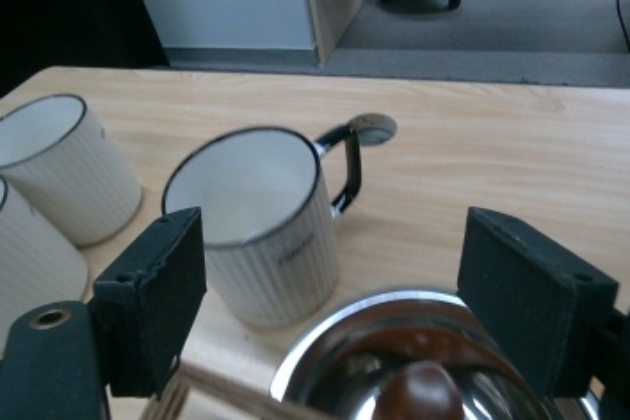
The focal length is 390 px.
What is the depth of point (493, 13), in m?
1.609
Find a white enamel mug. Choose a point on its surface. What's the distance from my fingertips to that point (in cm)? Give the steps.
Where the fingertips would meet: at (330, 229), depth ≈ 11.2 cm
White enamel mug: at (27, 141), depth ≈ 30.7 cm
Forward = object depth − fingertip depth = 30.7 − 11.2 = 19.5 cm
Right of the fingertips ≈ -22.6 cm
Down from the fingertips ≈ -5.9 cm
Total distance = √(forward² + right² + down²) = √(19.5² + (-22.6)² + (-5.9)²) = 30.4 cm
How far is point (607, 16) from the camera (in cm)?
144.0
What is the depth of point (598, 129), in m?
0.306
